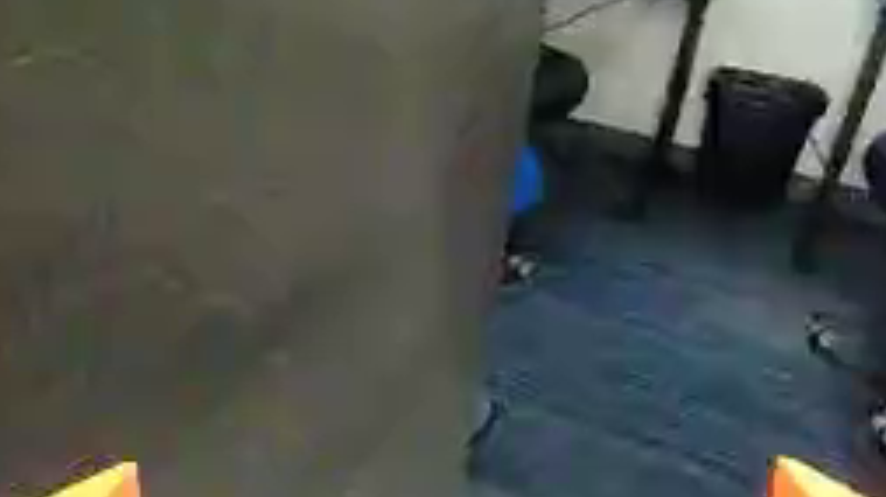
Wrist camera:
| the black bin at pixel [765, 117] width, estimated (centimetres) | 30 |
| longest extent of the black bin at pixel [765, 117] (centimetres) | 43 |
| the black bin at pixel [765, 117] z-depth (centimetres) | 269 |
